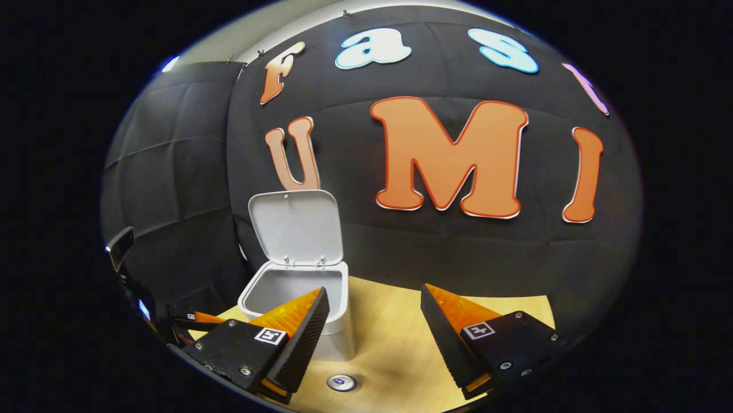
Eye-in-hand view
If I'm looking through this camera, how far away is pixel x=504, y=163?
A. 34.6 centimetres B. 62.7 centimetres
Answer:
A
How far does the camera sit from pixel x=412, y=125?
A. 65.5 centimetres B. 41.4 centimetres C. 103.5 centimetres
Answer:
B
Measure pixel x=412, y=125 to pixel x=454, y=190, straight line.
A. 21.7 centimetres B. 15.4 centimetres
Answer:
A
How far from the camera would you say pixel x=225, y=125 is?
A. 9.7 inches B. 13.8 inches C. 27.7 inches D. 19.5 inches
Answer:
C
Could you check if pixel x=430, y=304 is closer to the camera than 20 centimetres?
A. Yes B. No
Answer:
A
